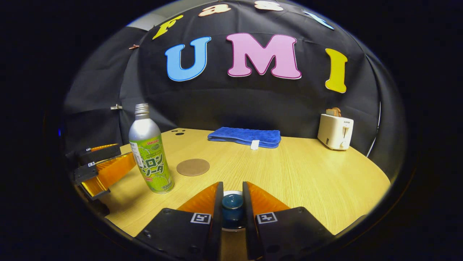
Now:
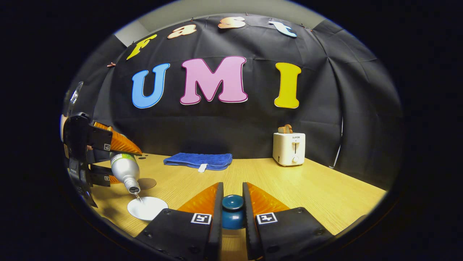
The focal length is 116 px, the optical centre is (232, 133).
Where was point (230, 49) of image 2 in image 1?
[277, 28]
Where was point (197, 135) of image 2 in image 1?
[246, 110]
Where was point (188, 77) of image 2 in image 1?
[236, 50]
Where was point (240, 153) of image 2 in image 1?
[286, 131]
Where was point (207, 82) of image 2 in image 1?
[258, 56]
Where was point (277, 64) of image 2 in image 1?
[326, 49]
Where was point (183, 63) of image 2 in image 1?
[228, 37]
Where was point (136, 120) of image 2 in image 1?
[173, 93]
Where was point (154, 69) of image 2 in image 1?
[192, 43]
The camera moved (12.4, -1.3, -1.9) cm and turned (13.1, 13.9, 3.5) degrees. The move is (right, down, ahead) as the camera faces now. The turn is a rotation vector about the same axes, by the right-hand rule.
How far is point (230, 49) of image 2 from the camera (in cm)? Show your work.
Same point in image 1: (277, 28)
Lens distortion: too large to triangulate
Depth by eye ≈ 53.7 cm
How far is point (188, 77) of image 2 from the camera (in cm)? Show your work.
Same point in image 1: (236, 50)
Lens distortion: too large to triangulate
Depth by eye ≈ 57.3 cm
